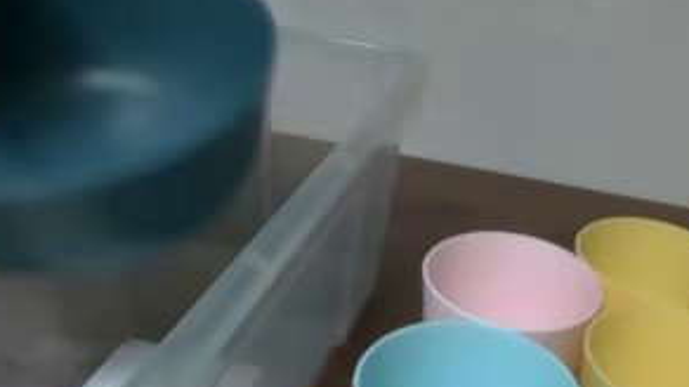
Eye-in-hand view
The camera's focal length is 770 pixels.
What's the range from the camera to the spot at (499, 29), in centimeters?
57cm
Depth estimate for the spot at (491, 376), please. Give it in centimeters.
28cm
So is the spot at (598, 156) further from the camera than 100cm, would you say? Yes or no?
No
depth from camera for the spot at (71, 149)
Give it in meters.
0.35m
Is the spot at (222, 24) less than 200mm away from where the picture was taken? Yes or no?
No
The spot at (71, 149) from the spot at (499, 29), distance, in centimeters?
33cm
